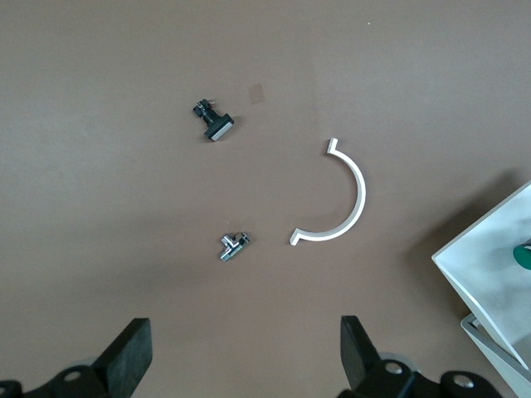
forward reach from fingertips to the component at [220, 124] = 0.361 metres
finger alignment to the component at [220, 124] = left 0.066 metres, up 0.155 metres
